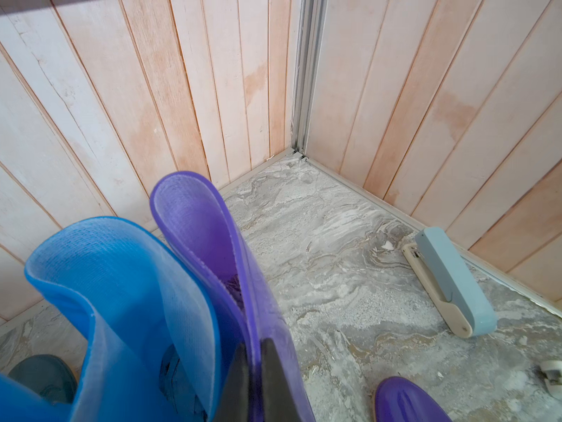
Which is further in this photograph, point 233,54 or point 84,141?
point 233,54

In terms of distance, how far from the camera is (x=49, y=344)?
304 mm

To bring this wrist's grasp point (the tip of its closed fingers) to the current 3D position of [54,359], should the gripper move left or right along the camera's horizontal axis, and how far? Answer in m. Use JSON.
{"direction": "left", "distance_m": 0.297}

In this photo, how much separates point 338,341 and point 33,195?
472 mm

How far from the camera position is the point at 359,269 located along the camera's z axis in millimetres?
427

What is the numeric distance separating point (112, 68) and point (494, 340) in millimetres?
647

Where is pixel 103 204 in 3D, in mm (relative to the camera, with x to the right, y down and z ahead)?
(-300, -10, 368)

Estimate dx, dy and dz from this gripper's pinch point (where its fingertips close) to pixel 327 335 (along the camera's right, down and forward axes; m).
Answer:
(0.077, 0.119, 0.261)

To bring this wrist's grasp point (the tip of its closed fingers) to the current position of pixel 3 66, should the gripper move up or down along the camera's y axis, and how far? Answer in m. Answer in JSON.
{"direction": "up", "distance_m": 0.200}

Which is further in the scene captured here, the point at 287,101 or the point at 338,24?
the point at 287,101

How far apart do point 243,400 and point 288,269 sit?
0.357 m

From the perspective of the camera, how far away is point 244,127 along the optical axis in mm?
522

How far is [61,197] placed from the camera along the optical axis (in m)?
0.318

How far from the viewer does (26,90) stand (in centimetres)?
24.7

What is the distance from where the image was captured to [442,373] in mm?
340

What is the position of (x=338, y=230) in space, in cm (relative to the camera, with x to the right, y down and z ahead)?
(11.0, 3.6, 47.9)

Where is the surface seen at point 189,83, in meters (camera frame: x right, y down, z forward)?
(-0.157, -0.201, 0.388)

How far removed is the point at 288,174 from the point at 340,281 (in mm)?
266

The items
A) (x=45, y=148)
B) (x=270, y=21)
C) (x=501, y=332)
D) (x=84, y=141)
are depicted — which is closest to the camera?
(x=45, y=148)

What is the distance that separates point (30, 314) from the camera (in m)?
0.333

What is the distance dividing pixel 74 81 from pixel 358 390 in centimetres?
52.3

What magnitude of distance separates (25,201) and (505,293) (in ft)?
2.423

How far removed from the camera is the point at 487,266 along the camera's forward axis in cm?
50.9

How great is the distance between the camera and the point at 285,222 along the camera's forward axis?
0.480 metres

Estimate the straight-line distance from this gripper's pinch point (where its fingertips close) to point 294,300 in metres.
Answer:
0.302

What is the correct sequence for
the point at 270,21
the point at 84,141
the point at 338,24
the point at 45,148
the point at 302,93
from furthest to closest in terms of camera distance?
the point at 302,93
the point at 338,24
the point at 270,21
the point at 84,141
the point at 45,148

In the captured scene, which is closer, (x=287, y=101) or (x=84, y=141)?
(x=84, y=141)
